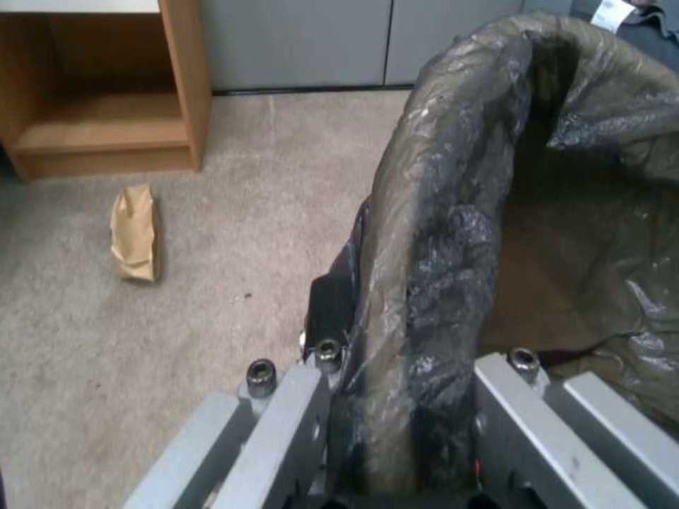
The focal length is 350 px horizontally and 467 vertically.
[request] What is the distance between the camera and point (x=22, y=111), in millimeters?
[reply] 837 millimeters
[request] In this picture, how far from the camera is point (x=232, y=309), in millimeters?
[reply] 685 millimeters
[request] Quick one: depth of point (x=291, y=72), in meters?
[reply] 1.151 meters
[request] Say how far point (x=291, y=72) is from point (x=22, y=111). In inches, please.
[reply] 27.7 inches
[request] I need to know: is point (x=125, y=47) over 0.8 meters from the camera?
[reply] yes
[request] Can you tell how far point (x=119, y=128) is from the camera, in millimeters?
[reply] 885 millimeters
